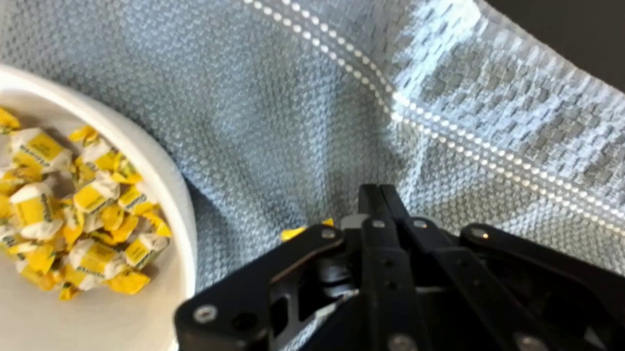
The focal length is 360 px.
how far away is the spot at (447, 239) from the camera in this shot
(a) 24 cm
(b) 12 cm
(b)

how far away is the spot at (78, 265) from the camera in this shot
(a) 12 cm
(b) 19 cm
(c) 8 cm
(d) 29 cm
(b)

how far away is the spot at (134, 130) from the camera in this shot
(a) 11 cm
(b) 16 cm
(c) 8 cm
(d) 22 cm
(b)

how far away is the spot at (543, 32) from the camera in this shot
(a) 9 cm
(b) 19 cm
(b)

